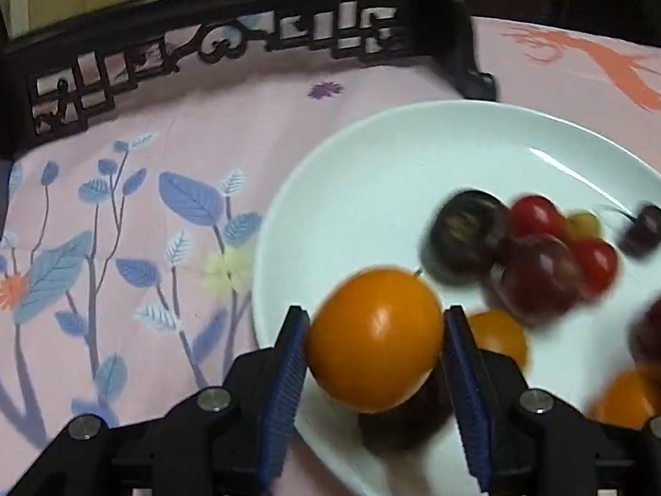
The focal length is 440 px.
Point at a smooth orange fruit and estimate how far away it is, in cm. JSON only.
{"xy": [379, 330], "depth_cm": 10.3}
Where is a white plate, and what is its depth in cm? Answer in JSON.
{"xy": [358, 204], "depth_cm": 23.2}
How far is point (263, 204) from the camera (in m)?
0.242
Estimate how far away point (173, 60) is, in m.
0.278
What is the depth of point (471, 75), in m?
0.333
